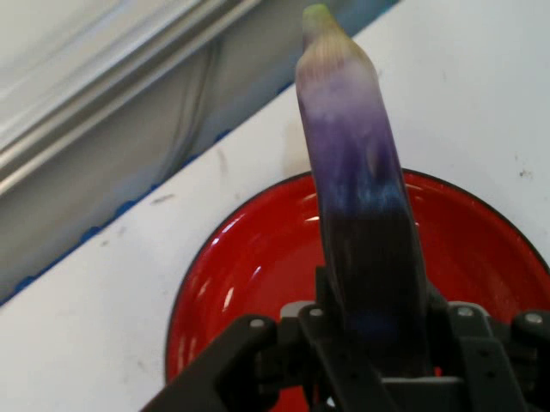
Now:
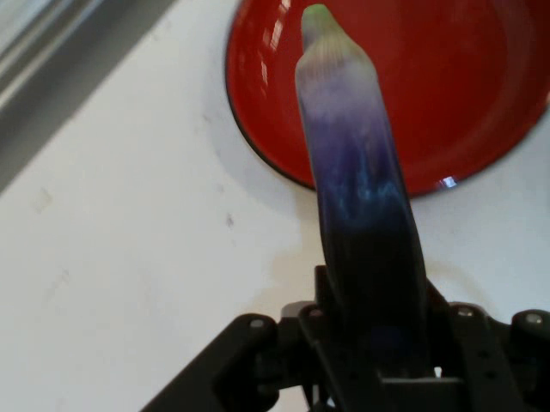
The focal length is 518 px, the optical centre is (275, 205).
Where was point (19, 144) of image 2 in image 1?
out of view
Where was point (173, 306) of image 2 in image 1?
out of view
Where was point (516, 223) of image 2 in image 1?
out of view
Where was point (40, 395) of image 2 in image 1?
out of view
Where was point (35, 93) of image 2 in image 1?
out of view
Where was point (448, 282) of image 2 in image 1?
out of view
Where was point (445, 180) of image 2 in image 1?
out of view
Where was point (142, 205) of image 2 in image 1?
out of view
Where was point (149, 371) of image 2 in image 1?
out of view
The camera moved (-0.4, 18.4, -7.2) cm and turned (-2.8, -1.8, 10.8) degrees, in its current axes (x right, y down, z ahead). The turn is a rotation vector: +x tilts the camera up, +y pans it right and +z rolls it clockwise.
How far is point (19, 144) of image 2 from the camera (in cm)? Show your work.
In image 1: out of view, so can't triangulate
Depth ≈ 48.5 cm
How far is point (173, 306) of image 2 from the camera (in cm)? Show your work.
In image 1: out of view, so can't triangulate
Depth ≈ 41.2 cm
